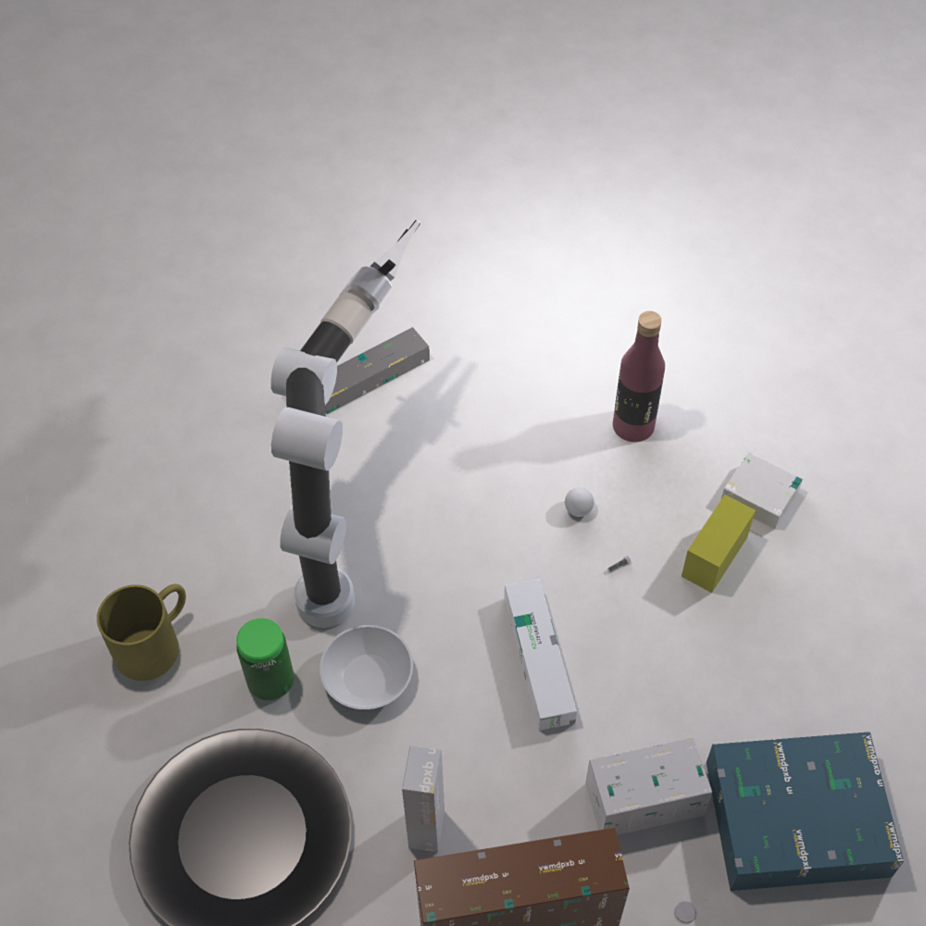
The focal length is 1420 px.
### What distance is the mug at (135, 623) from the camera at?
1.84 m

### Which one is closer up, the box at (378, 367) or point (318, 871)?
Point (318, 871)

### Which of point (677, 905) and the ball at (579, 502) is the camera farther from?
The ball at (579, 502)

